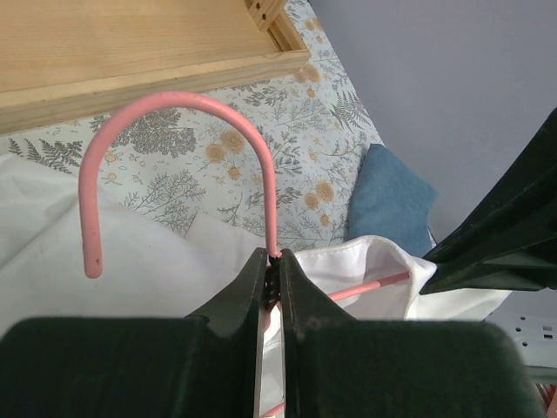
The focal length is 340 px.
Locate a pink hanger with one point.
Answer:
[183, 100]

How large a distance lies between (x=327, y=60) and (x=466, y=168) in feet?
1.235

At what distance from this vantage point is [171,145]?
0.452 m

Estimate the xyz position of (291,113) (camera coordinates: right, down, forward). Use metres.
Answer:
(0.021, -0.181, 0.610)

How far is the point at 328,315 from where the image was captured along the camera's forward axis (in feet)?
0.258

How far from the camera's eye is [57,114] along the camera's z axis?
36.4 centimetres

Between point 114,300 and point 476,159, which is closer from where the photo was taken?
point 114,300

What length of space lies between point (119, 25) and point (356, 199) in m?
0.454

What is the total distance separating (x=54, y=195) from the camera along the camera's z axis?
0.341 m

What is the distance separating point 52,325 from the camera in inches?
1.35

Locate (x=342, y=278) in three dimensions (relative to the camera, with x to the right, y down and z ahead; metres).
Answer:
(0.035, 0.036, 0.190)

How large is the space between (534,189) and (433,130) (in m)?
0.618

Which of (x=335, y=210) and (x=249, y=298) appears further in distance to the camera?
(x=335, y=210)

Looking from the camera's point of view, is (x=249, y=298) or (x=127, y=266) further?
(x=127, y=266)

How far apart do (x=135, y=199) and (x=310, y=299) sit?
1.187 feet

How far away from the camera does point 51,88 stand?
0.337 meters

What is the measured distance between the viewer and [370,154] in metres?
0.672

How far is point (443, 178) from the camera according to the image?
0.752m
